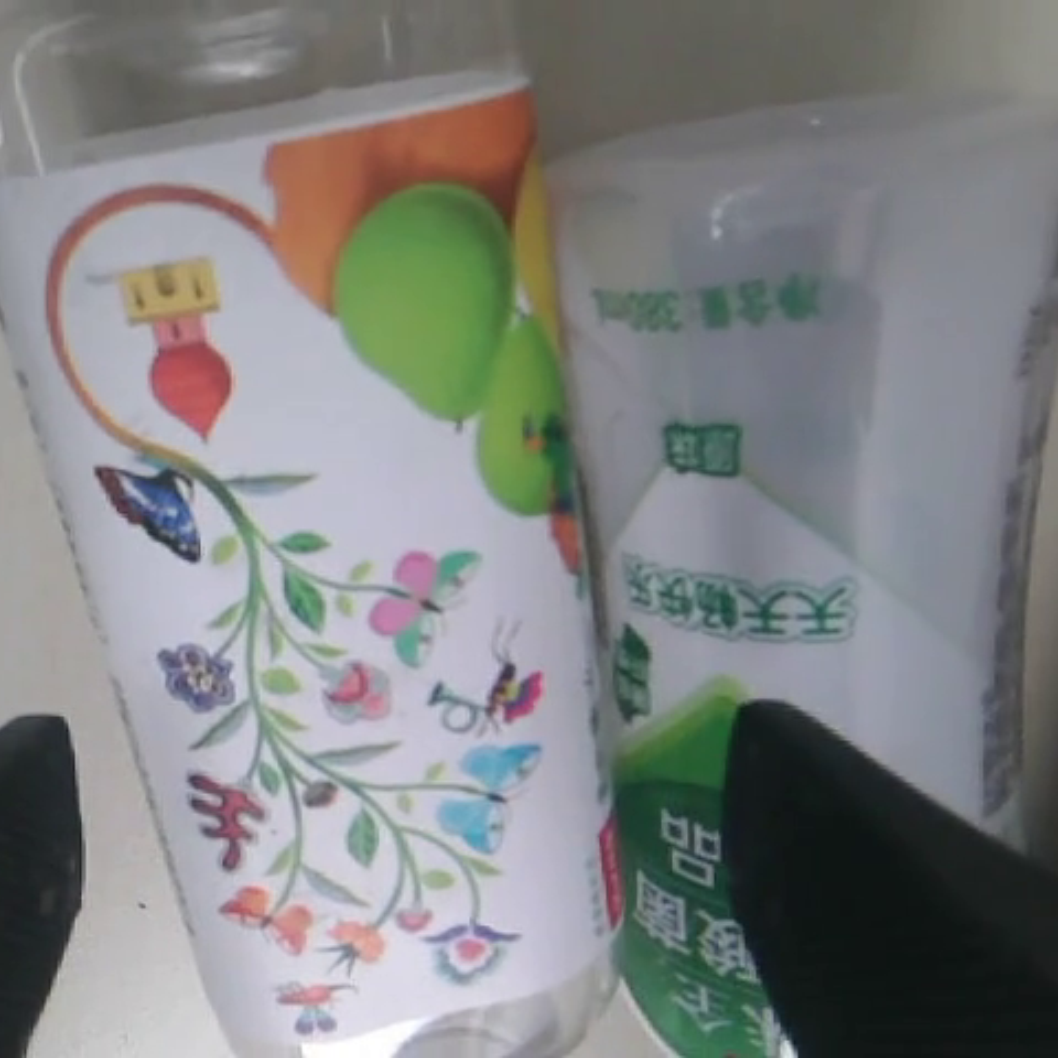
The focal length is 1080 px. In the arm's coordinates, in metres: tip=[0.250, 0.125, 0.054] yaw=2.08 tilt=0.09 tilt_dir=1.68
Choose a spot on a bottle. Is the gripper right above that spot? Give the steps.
Bottle: at (256, 214)
Where the gripper would land: (400, 770)
Offset right in the image ≈ -0.015 m
Offset up in the image ≈ 0.061 m
Image right, in the arm's axes = (cos(yaw), sin(yaw)) = (cos(2.08), sin(2.08)) = (-0.487, 0.873)
Image up, in the arm's axes = (-sin(yaw), cos(yaw)) = (-0.873, -0.487)
Move = offset right × image right + offset up × image up = -0.015 × (-0.487, 0.873) + 0.061 × (-0.873, -0.487) = (-0.046, -0.043) m
New position = tip + move = (0.250, 0.125) + (-0.046, -0.043) = (0.204, 0.082) m
Length of the move = √((-0.046)² + (-0.043)²) = 0.063 m
Lined up (within 0.02 m)? 0.063 ≥ 0.02, so no
